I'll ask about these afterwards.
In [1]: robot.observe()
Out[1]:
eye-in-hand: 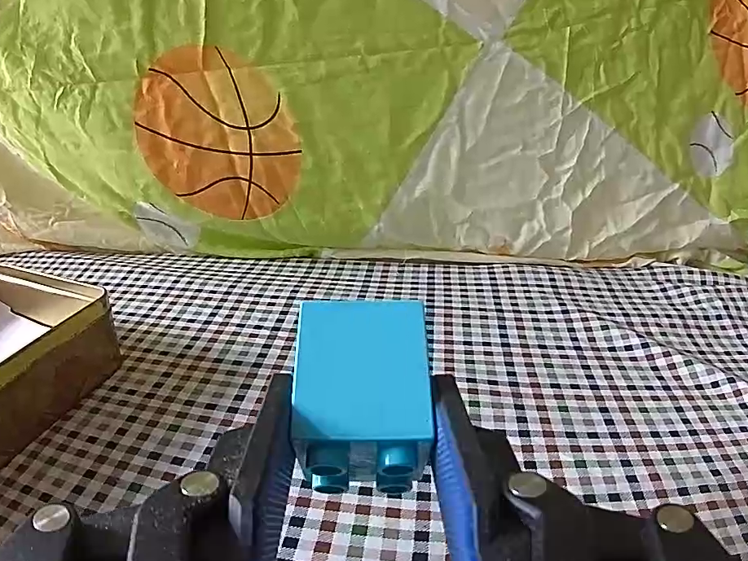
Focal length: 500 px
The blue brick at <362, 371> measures 3 cm across.
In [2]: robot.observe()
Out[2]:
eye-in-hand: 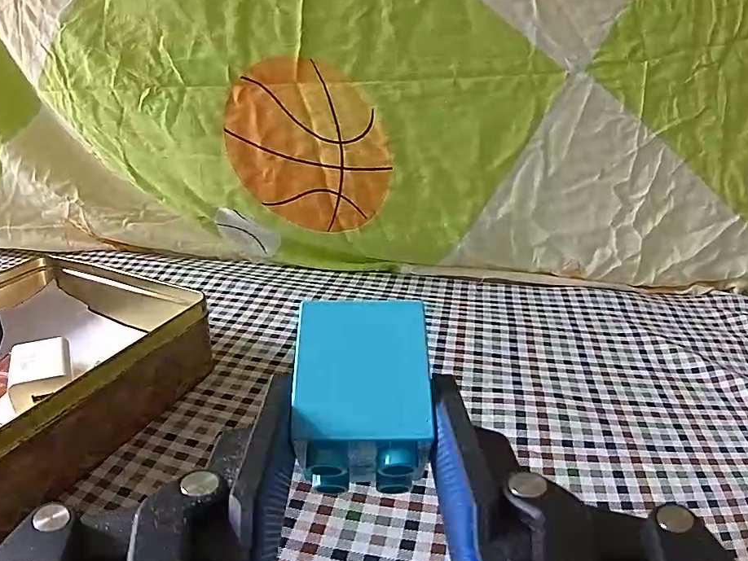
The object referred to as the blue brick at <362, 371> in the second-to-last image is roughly 4 cm long.
